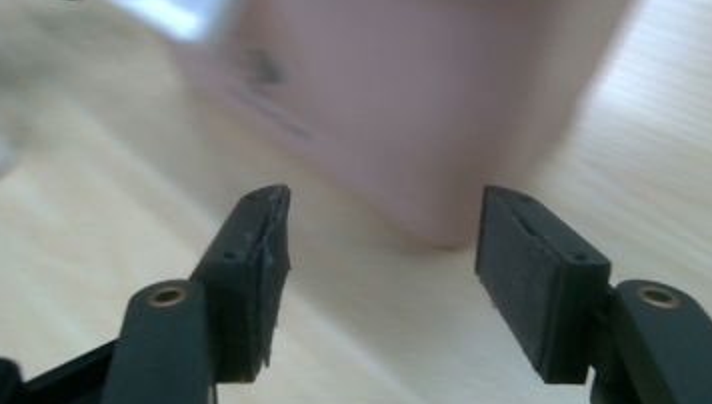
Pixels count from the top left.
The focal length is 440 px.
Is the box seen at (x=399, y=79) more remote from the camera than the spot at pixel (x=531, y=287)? Yes.
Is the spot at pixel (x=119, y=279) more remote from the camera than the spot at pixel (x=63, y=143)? No.
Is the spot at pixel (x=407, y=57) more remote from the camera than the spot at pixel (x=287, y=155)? No.
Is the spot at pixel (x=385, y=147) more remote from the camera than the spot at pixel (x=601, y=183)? No.
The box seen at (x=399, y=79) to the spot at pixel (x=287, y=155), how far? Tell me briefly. Just about 4.2 inches.
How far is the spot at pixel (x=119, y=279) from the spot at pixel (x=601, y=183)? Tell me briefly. Estimated: 9.0 inches.
